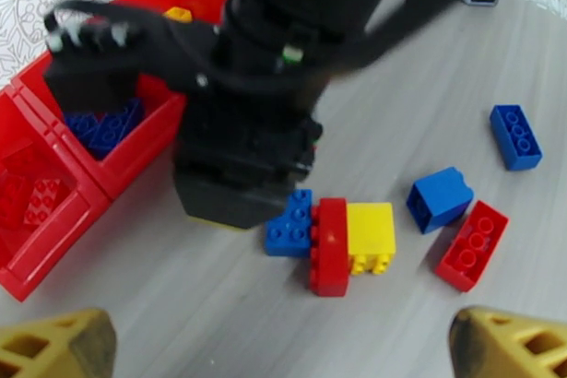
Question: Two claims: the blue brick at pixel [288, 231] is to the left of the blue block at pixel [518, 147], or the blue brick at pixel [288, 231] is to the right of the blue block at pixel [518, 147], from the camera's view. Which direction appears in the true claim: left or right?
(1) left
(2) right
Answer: (1) left

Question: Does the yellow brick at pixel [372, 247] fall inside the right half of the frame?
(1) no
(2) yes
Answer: (2) yes

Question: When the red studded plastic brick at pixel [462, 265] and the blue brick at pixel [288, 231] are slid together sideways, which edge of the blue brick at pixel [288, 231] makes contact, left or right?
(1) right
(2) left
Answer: (1) right

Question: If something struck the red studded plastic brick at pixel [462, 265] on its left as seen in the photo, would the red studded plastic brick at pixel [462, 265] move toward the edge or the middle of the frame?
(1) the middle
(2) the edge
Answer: (2) the edge

